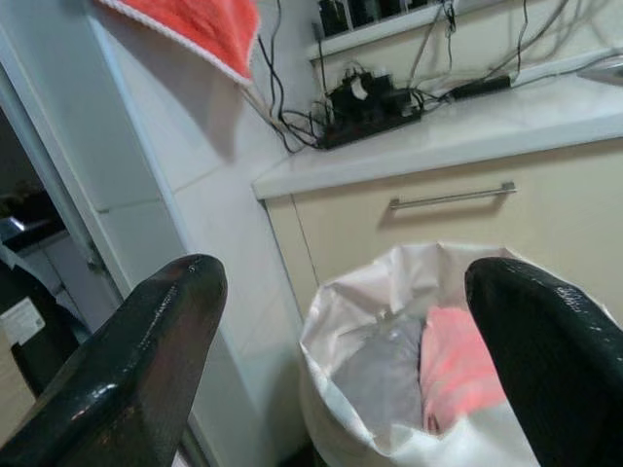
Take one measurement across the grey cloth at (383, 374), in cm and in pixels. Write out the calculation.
Real span ≈ 12.1 cm
Edge pixels: (334, 374), (418, 374)
Span in the image = 418 - 334 = 84 px
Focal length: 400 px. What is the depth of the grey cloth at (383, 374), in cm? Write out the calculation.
Distance = focal length * real span / span in the image = 400 * 12.1 / 84 = 57.6 cm
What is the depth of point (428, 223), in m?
0.668
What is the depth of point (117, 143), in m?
0.498
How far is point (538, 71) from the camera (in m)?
0.927
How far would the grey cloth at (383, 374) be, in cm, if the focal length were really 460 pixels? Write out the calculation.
Distance = focal length * real span / span in the image = 460 * 12.1 / 84 = 66.3 cm
